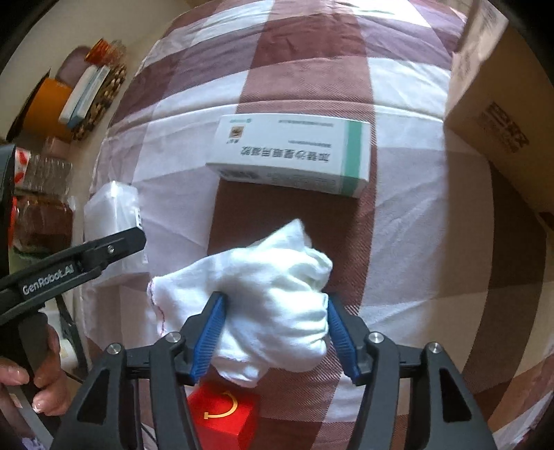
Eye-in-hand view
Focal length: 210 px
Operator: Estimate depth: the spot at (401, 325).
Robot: ~11 cm.
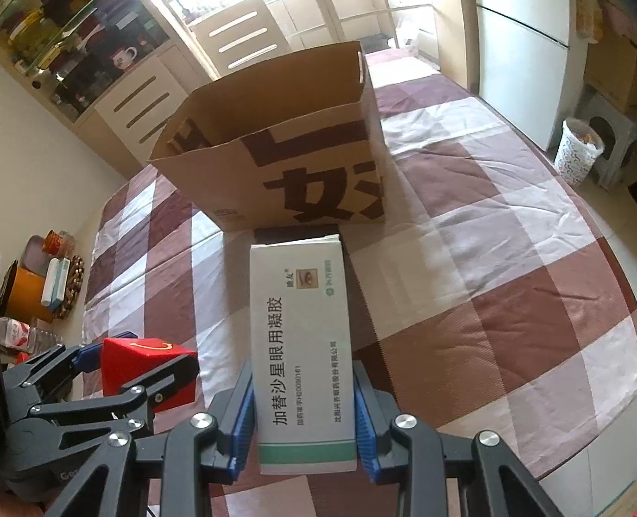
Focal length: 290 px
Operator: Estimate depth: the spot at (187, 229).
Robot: ~43 cm.
